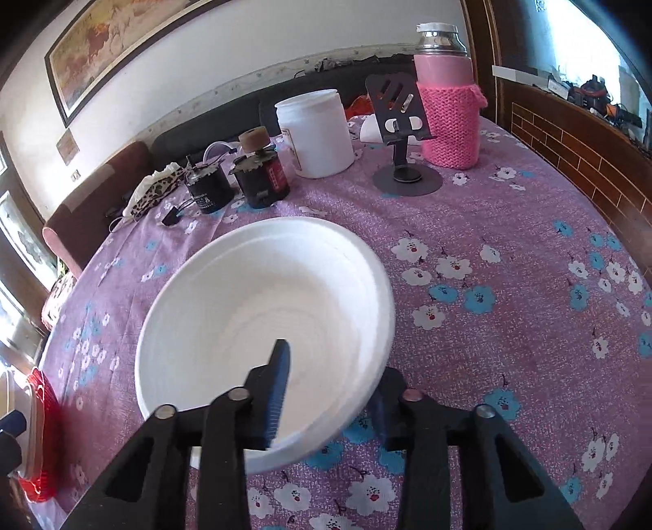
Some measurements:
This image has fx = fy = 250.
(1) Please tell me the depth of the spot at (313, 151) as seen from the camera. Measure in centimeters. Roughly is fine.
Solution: 28
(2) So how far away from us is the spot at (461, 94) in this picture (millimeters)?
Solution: 178
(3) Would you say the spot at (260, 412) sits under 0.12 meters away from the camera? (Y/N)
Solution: Y.
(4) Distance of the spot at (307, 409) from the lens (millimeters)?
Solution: 124
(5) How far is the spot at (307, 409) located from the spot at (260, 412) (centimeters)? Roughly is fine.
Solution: 6
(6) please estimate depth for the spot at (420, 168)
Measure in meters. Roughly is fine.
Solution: 0.28
